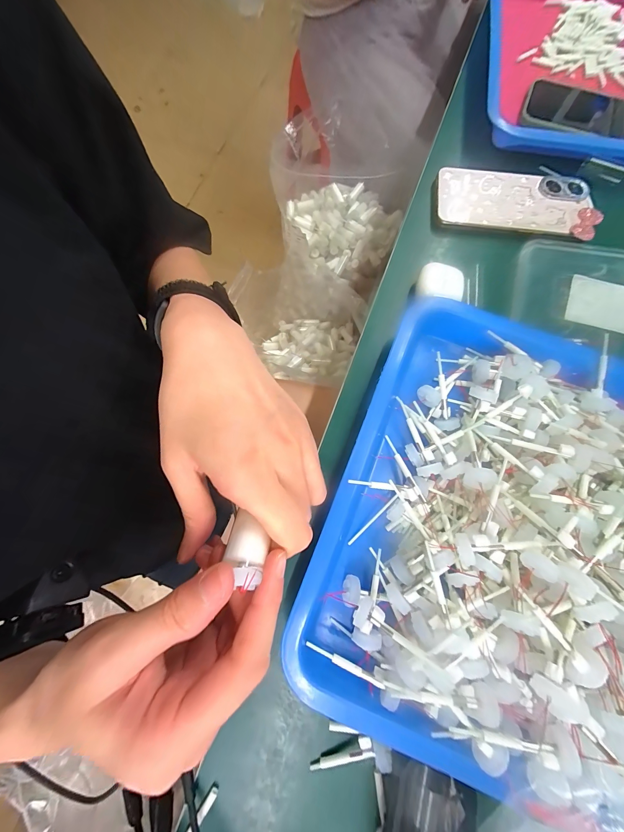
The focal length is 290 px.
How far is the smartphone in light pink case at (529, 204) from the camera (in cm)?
32.1
